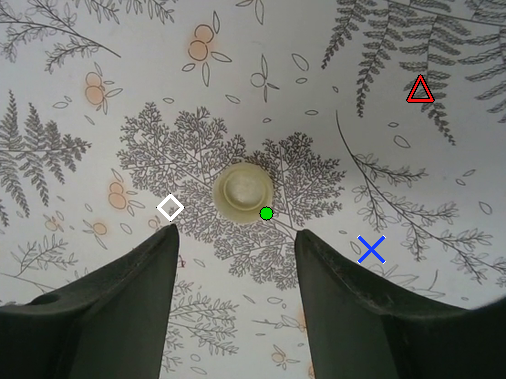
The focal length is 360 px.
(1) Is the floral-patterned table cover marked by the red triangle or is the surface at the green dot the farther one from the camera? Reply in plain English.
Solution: Of the pair the floral-patterned table cover marked by the red triangle and the surface at the green dot, the one farther out is the surface at the green dot.
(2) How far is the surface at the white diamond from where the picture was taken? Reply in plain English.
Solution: The surface at the white diamond sits 20.0cm from the camera.
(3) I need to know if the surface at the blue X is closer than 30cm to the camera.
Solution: yes
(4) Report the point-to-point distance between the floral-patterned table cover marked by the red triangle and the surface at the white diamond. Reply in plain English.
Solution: Between the floral-patterned table cover marked by the red triangle and the surface at the white diamond, the distance is 13.8cm.
